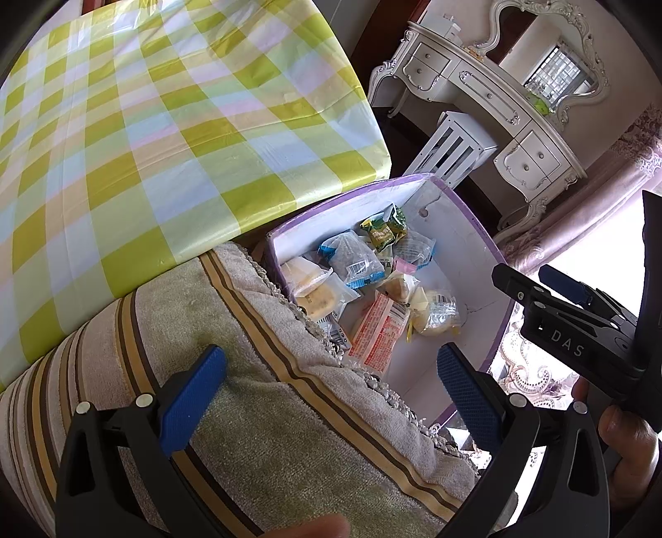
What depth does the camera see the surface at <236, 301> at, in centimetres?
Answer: That's 14.2 cm.
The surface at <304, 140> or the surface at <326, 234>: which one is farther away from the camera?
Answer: The surface at <326, 234> is further.
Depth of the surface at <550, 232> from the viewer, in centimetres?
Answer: I'd say 81.0 cm.
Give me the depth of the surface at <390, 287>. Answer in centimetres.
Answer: It's 31.7 cm away.
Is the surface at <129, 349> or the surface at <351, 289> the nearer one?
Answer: The surface at <129, 349>, it seems.
